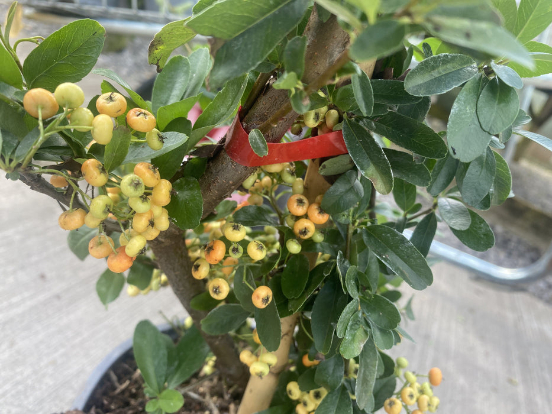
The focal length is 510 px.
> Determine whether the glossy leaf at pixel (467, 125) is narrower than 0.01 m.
no
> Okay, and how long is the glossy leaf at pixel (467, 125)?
approximately 0.040 m
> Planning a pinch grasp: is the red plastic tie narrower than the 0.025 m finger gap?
yes
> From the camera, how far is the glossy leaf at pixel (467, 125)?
approximately 0.241 m
